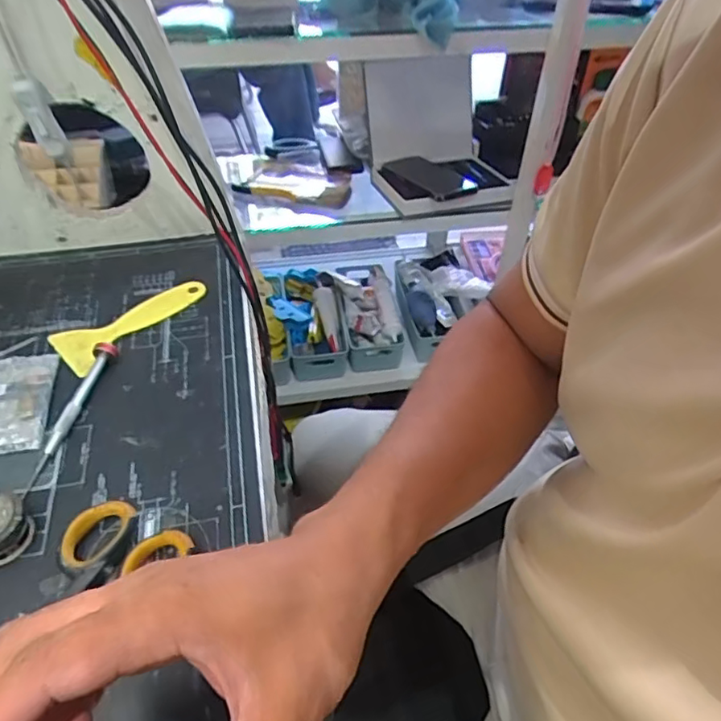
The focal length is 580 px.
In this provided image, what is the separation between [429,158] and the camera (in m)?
1.01

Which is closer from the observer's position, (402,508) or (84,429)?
(402,508)

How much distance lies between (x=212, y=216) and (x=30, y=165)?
0.485 ft

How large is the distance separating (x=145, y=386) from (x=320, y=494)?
1.071ft

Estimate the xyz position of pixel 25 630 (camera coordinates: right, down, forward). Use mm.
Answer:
(-115, 92, 200)

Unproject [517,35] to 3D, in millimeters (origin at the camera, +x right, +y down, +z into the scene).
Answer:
(208, -431, 777)

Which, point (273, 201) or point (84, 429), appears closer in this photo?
point (84, 429)

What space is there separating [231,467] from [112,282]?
0.23 m

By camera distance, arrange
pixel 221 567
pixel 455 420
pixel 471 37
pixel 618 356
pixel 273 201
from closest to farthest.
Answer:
1. pixel 221 567
2. pixel 618 356
3. pixel 455 420
4. pixel 471 37
5. pixel 273 201

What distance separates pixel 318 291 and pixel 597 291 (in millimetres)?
831

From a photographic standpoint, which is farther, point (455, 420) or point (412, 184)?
point (412, 184)

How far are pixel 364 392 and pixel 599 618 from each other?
822 millimetres

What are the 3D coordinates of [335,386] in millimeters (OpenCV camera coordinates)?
(-46, 48, 1063)

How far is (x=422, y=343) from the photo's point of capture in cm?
105.7

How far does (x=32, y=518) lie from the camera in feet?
1.14

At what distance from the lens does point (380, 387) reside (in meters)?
1.09

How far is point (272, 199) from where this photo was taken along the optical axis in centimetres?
94.0

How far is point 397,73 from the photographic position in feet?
2.79

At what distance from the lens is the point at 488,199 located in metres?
0.90

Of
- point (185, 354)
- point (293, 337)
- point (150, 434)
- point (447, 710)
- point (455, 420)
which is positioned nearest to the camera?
point (455, 420)

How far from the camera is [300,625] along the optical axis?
8.37 inches

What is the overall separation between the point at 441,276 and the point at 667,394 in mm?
933

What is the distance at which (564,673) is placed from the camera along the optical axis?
0.30 meters
